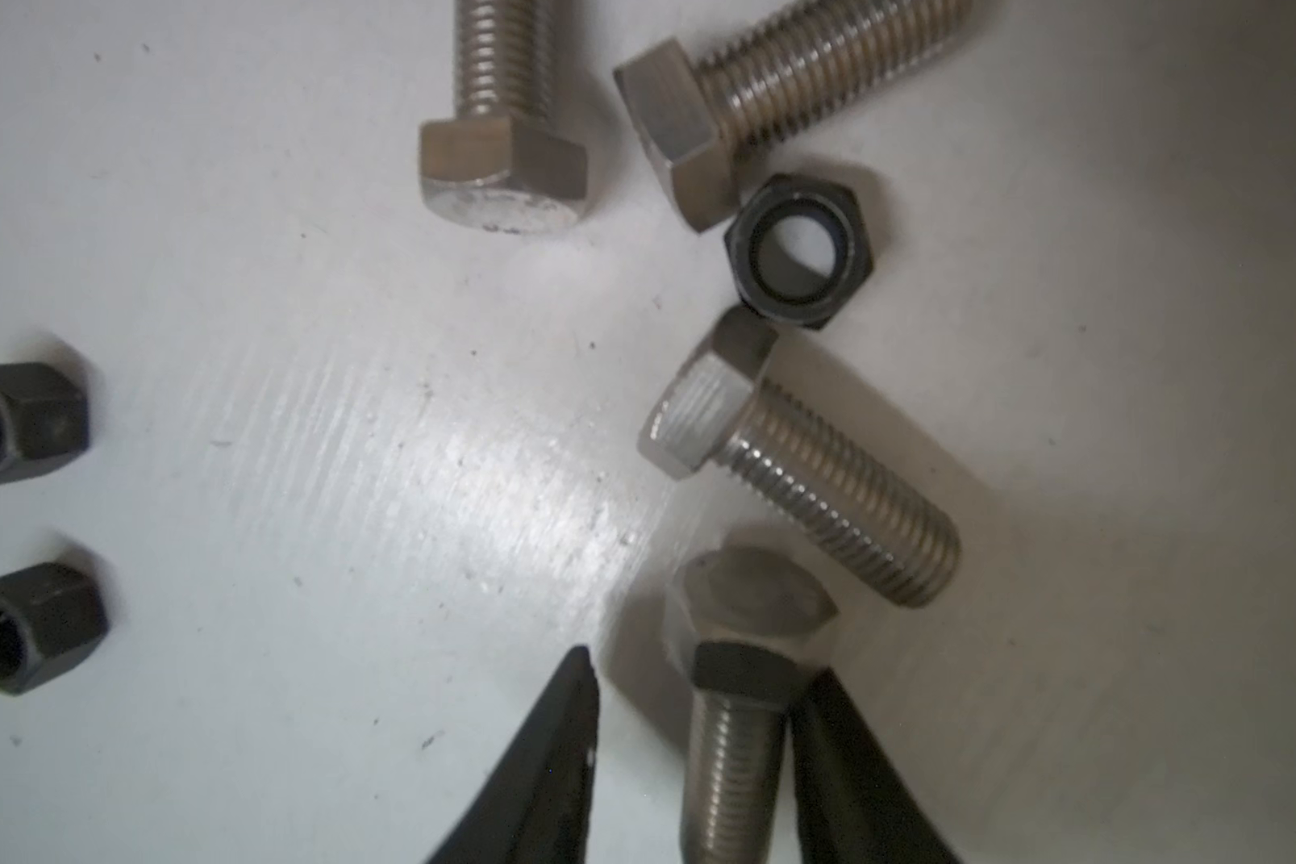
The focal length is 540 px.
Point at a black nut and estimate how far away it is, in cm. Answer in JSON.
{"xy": [795, 294], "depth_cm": 9.0}
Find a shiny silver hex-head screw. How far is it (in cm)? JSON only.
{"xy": [725, 415], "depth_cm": 7.4}
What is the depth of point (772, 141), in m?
0.082
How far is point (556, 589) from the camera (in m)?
0.101
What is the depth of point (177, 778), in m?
0.115
